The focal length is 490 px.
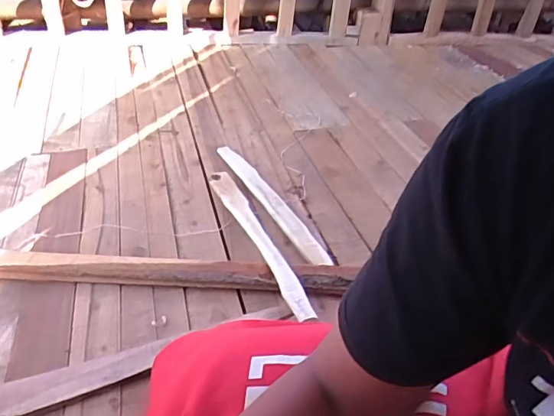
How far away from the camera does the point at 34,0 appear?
5.326 feet

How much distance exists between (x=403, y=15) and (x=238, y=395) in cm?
173.0

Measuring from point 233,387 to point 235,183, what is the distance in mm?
628

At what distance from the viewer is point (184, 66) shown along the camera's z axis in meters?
1.603

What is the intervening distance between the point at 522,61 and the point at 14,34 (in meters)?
1.828

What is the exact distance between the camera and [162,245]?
914 millimetres

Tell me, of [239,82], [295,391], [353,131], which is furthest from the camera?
[239,82]

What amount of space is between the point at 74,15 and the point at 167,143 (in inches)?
30.53

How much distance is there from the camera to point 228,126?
4.241 feet

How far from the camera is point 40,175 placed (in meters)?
1.082

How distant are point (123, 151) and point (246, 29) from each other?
89.3 cm

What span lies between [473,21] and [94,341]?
180.8 centimetres

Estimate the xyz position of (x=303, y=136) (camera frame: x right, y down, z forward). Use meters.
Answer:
(0.070, -0.191, 1.302)

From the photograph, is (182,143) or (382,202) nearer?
(382,202)

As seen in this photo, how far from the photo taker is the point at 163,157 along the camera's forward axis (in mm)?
1159

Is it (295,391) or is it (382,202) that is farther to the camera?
(382,202)

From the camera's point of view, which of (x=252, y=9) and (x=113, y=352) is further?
(x=252, y=9)

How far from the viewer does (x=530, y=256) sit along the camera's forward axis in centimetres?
24.9

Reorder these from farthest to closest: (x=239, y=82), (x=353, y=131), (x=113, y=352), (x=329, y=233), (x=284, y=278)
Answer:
(x=239, y=82) → (x=353, y=131) → (x=329, y=233) → (x=284, y=278) → (x=113, y=352)

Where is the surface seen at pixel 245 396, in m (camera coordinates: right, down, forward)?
(-0.031, 0.185, 0.478)

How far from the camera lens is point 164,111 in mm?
1348

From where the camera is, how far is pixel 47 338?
2.345 feet

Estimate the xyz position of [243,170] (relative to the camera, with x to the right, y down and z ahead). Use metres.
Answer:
(-0.076, -0.087, 1.117)
